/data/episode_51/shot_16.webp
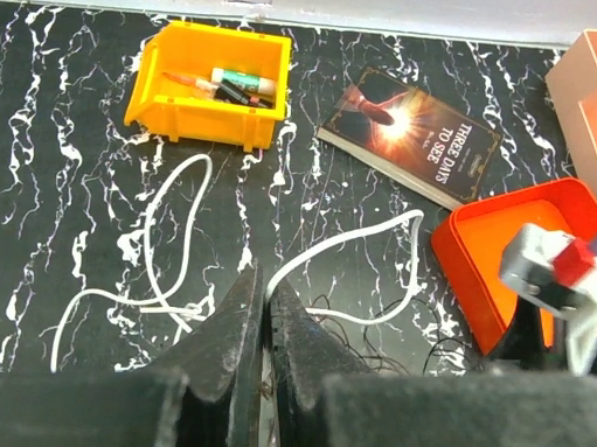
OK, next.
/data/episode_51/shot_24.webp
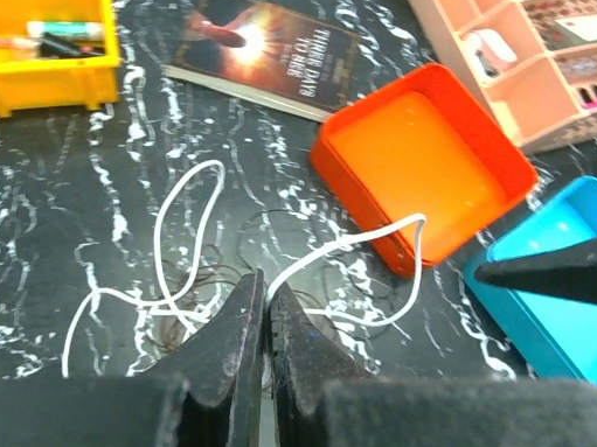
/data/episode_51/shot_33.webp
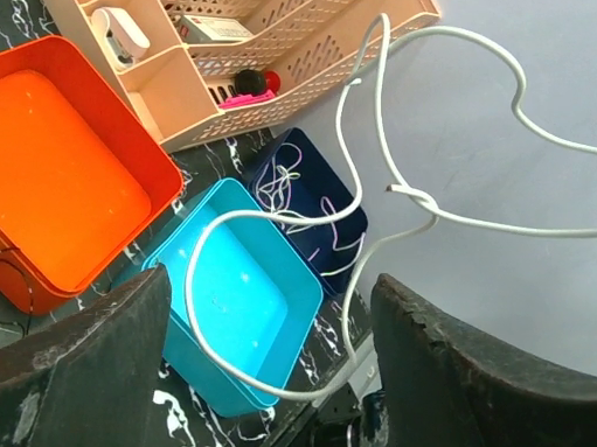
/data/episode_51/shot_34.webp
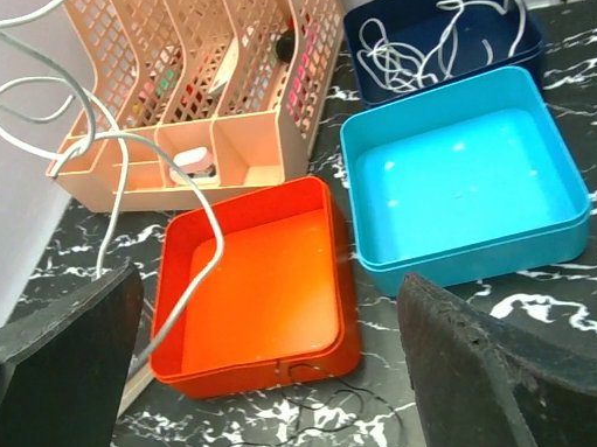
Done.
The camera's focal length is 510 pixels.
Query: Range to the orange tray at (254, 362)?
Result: About 16.3 inches
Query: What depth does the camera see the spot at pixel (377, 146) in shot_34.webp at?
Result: About 22.2 inches
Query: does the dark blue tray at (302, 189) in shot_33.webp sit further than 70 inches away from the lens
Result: No
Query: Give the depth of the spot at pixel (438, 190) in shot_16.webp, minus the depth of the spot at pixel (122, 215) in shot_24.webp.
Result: 4.4 inches
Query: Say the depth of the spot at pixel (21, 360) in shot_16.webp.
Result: About 18.6 inches
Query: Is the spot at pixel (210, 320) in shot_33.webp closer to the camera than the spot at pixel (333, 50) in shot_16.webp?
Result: Yes
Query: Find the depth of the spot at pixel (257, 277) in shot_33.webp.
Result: About 23.9 inches
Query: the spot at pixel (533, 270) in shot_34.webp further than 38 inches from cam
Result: No
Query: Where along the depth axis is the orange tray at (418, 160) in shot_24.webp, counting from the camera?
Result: About 23.6 inches
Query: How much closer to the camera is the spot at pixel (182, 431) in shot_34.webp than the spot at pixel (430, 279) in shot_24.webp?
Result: 3.4 inches
